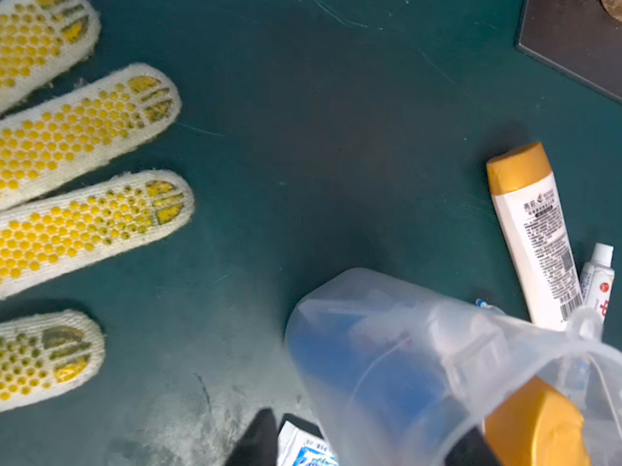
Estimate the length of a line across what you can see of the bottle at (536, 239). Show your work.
Physical size: about 3.6 cm
Endpoints: (509, 248), (566, 230)
Apparent size = sqrt((566 - 509)^2 + (248 - 230)^2) = 60 px
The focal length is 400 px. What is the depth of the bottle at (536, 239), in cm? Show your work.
Distance from the camera = focal length * physical size / apparent size = 400 * 3.6 / 60 = 24.0 cm
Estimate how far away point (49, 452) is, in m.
0.169
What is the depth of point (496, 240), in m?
0.249
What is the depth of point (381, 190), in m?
0.220
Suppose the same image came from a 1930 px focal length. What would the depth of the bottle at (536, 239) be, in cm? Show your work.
Distance from the camera = focal length * physical size / apparent size = 1930 * 3.6 / 60 = 115.8 cm
